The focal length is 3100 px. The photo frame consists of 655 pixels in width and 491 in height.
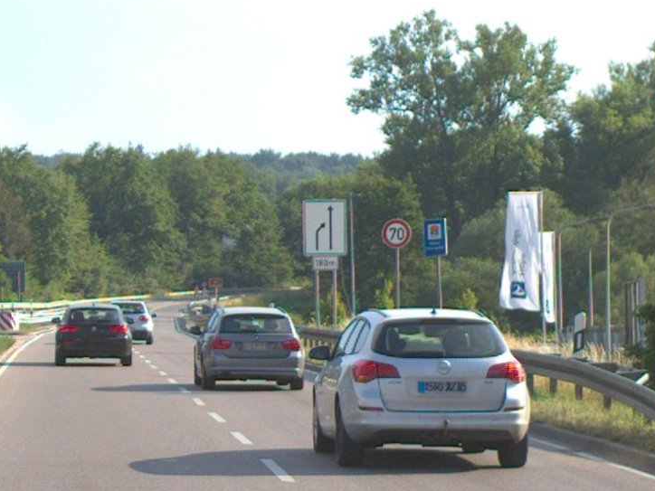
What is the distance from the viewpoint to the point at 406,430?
2789 cm

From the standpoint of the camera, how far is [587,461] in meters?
29.8

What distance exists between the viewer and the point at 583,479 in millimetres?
27049

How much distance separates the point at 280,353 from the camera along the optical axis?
51.9 meters
